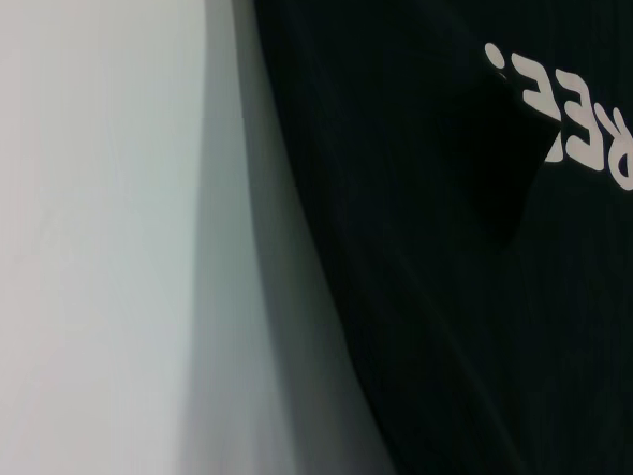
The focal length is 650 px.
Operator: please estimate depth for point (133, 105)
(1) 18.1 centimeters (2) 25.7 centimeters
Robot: 1
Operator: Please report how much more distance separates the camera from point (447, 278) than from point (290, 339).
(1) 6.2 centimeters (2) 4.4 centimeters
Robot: 2
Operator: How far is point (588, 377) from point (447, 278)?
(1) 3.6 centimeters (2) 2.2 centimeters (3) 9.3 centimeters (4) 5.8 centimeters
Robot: 3
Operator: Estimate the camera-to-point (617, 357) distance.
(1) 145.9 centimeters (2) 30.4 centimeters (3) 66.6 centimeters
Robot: 2
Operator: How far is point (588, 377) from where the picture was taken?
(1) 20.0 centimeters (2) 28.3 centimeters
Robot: 2
